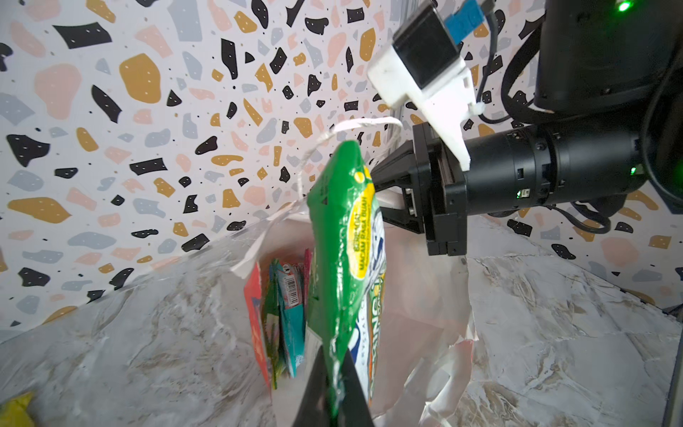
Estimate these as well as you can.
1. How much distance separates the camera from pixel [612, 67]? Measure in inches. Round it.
5 inches
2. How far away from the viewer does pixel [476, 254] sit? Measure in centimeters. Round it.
54 centimeters
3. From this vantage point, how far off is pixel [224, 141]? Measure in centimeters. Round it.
51 centimeters
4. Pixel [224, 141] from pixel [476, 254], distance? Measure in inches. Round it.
23 inches
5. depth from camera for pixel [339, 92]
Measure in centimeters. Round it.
64 centimeters
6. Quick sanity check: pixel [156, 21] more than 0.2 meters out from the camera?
yes
